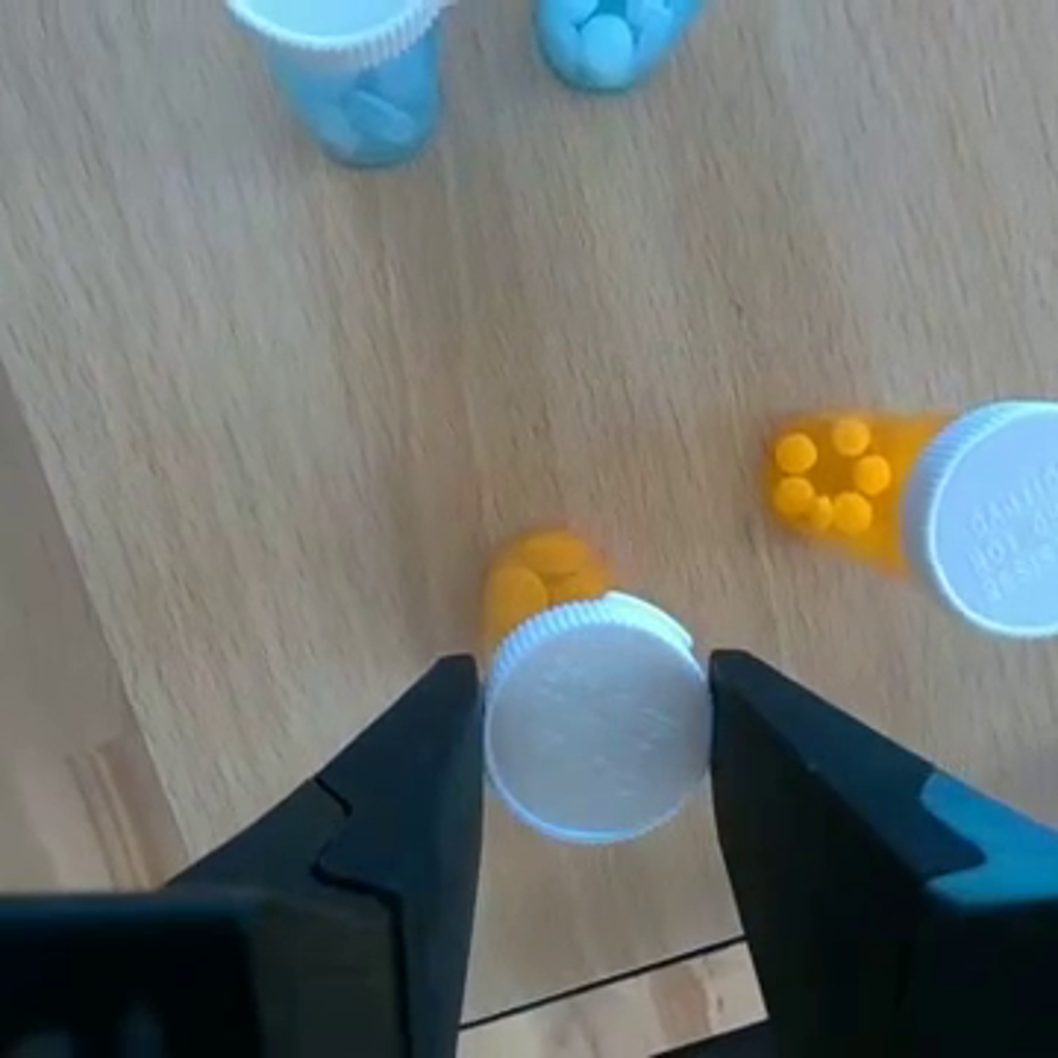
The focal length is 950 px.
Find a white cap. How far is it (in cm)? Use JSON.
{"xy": [1027, 489], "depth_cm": 10.4}
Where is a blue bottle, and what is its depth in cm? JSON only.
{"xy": [606, 69], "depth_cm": 14.5}
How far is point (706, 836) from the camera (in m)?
0.174
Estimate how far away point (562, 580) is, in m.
0.154
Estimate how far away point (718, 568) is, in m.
0.166
